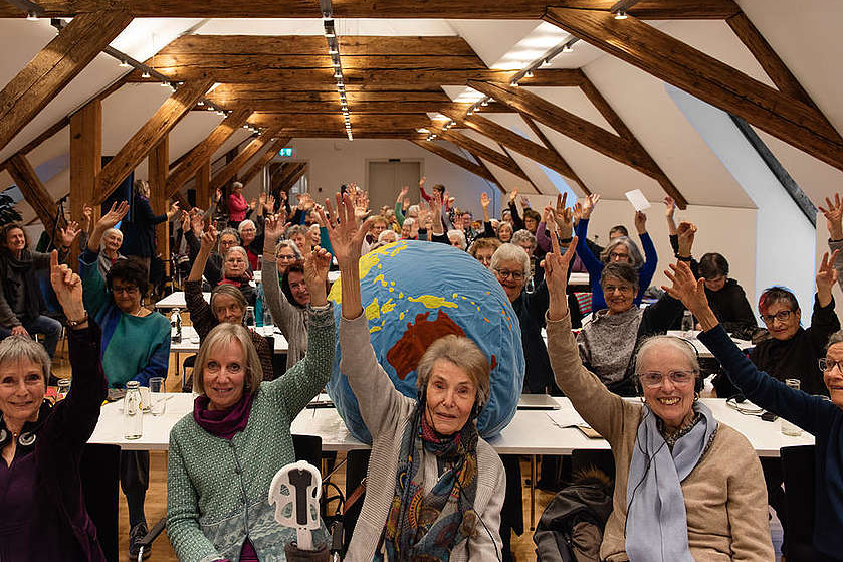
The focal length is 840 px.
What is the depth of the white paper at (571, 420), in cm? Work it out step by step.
Endpoints: (547, 413), (589, 426)
Actual span ~ 20.9 cm
Apparent span = sqrt((589 - 547)**2 + (426 - 413)**2) = 44 px
Distance = focal length * actual span / apparent span = 840 * 20.9 / 44 = 399.0 cm
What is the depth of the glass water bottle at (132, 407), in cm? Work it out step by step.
Endpoints: (133, 381), (132, 440)
Actual span ~ 27.4 cm
Apparent span = sqrt((133 - 132)**2 + (440 - 381)**2) = 59 px
Distance = focal length * actual span / apparent span = 840 * 27.4 / 59 = 390.1 cm
